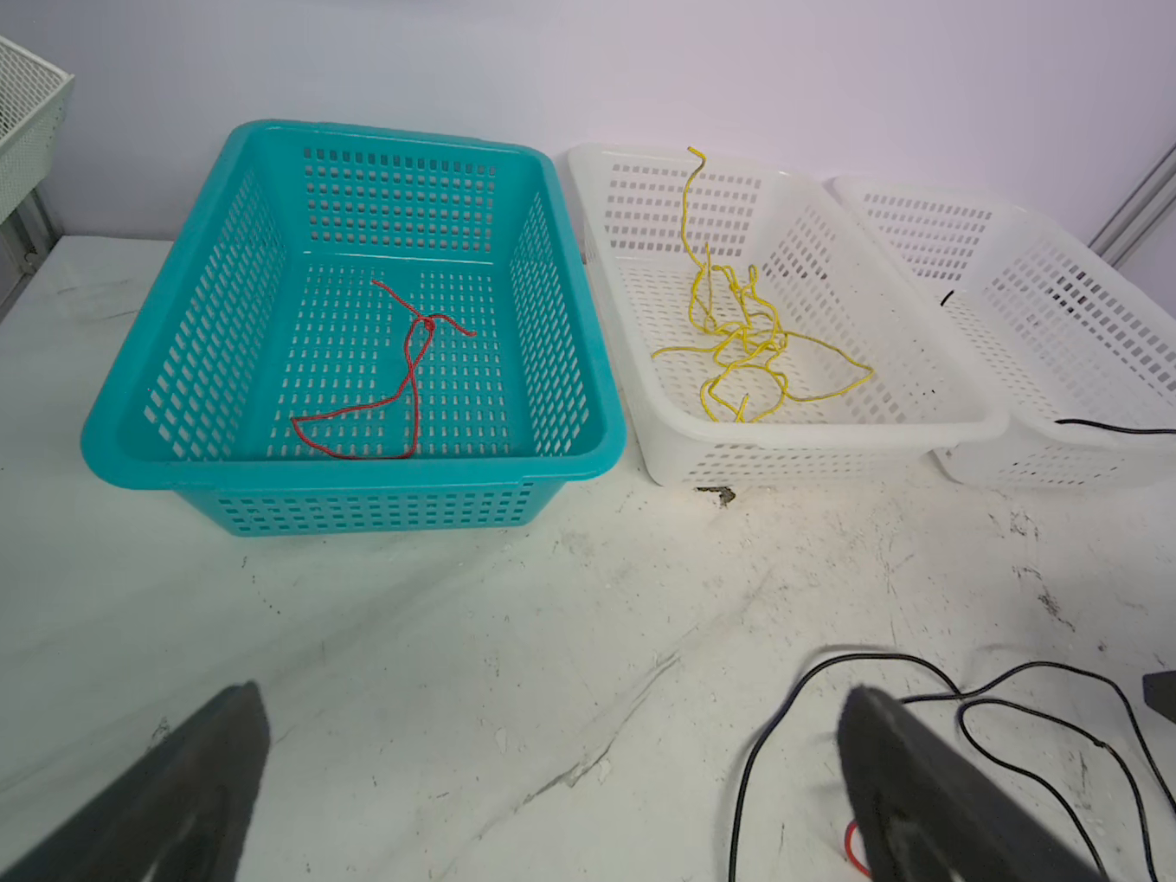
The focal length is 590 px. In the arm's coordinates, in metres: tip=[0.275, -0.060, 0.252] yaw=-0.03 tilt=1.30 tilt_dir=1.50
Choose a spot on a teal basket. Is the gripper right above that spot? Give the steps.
Teal basket: at (265, 335)
Going straight down, the gripper lands: below the image
Gap right in the image ≈ -0.193 m
Gap up in the image ≈ 0.327 m
Image right, in the arm's axes = (cos(yaw), sin(yaw)) = (cos(-0.03), sin(-0.03)) = (1.000, -0.030)
Image up, in the arm's axes = (-sin(yaw), cos(yaw)) = (0.030, 1.000)
Move = gap right × image right + gap up × image up = -0.193 × (1.000, -0.030) + 0.327 × (0.030, 1.000) = (-0.183, 0.333) m
Target = tip + move = (0.275, -0.060) + (-0.183, 0.333) = (0.092, 0.273) m
Length of the move = √((-0.183)² + 0.333²) = 0.380 m
Lined up (within 0.02 m)? 0.380 ≥ 0.02, so no
